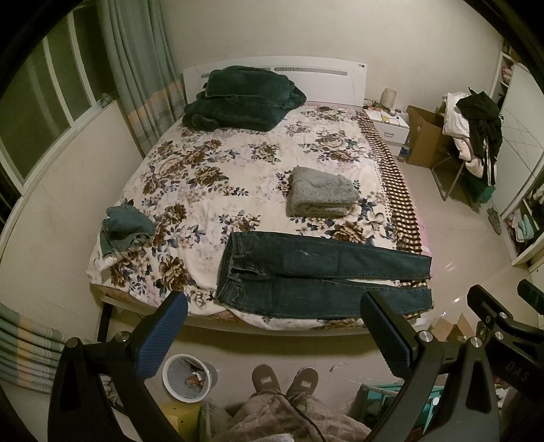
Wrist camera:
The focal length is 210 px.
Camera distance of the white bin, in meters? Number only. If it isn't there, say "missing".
0.825

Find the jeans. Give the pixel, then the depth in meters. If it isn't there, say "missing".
[323, 272], 0.756 meters

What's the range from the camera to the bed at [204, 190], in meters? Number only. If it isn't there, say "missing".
1.016

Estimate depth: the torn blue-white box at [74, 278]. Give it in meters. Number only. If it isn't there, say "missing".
missing

